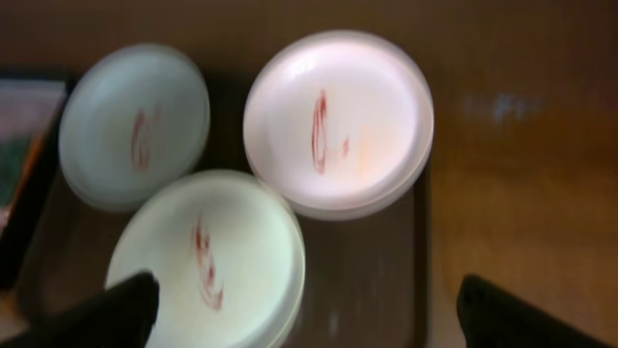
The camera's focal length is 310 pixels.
> In gripper-forward terms, how far away is the mint plate at (135, 122) from the tips?
~304 millimetres
> Is the mint plate at (135, 122) positioned to the left or right of the gripper in this frame?
left
